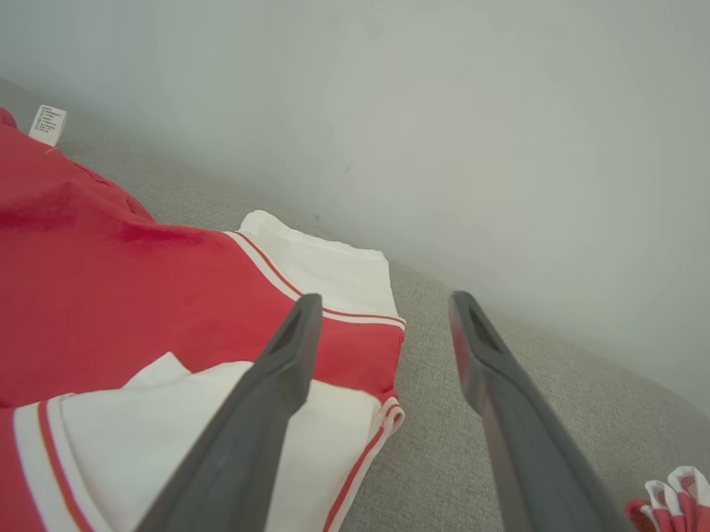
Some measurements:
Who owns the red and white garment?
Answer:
The photo can't tell me who owns it.
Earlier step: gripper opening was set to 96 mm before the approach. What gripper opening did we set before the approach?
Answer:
96 mm
Estimate how far from the lens the sleeve near column 169, row 428 is. Measure in cm. Return JSON.
Answer:
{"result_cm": 15.9}
Find the distance between point column 32, row 355 and the camera. Measure in cm. Return JSON.
Answer:
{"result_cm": 19.1}
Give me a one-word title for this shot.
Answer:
Laundry
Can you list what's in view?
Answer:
A red and white garment with a white tag, a bit of red and white fabric at the lower right, two gripper fingers, a grey surface and a pale wall-like background.
